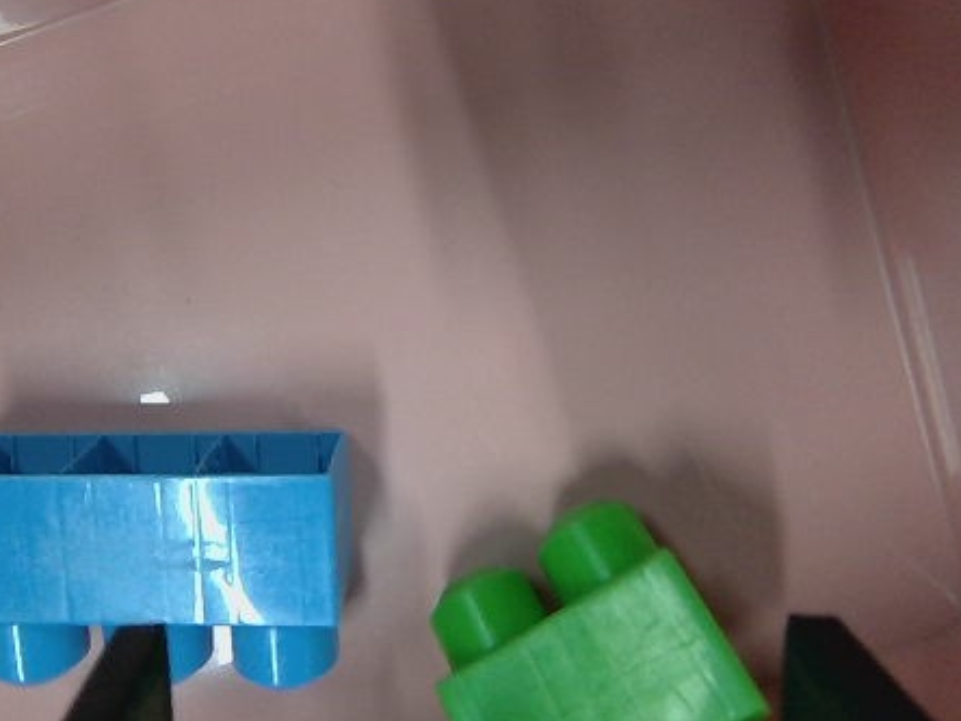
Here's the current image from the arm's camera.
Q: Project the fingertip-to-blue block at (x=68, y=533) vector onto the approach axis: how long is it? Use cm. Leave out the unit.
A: 7.1
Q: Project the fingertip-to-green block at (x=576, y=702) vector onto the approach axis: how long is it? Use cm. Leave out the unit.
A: 6.9
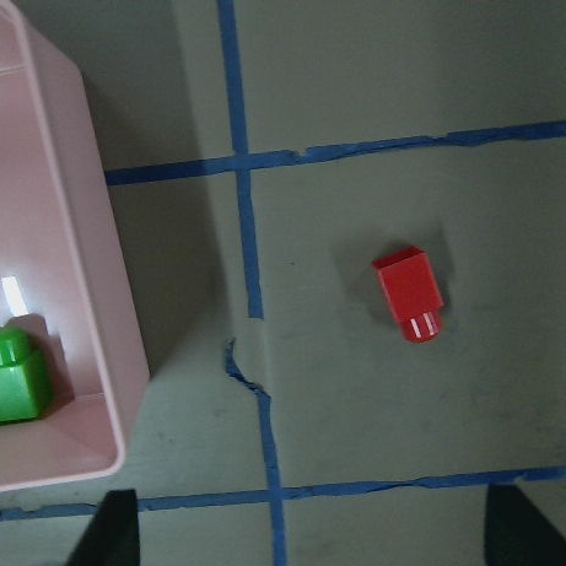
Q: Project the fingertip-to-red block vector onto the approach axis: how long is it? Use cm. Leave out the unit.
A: 19.4
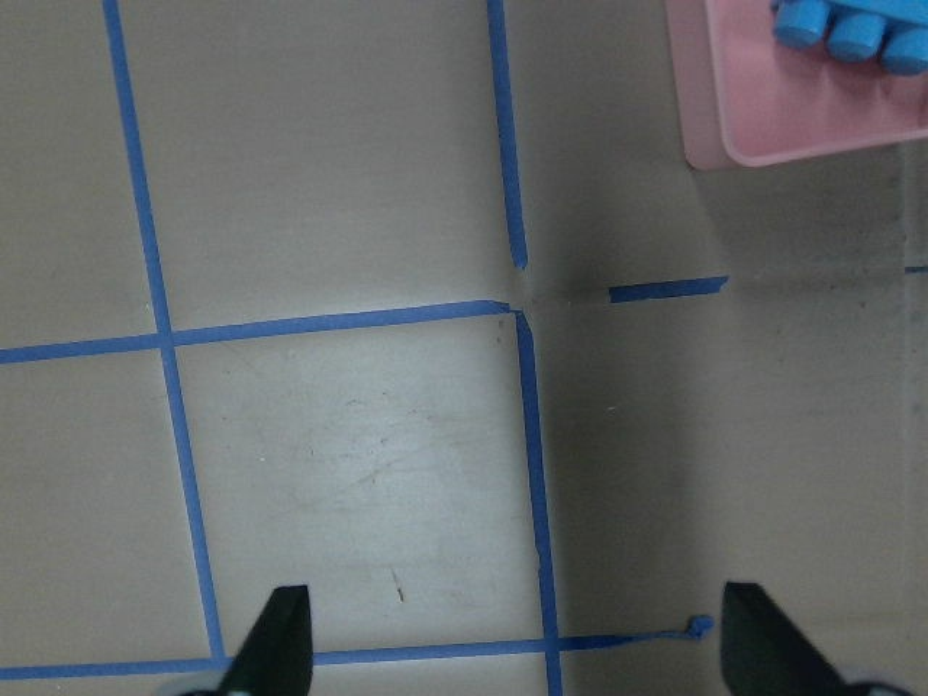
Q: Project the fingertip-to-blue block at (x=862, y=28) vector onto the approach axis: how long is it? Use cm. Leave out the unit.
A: 17.7
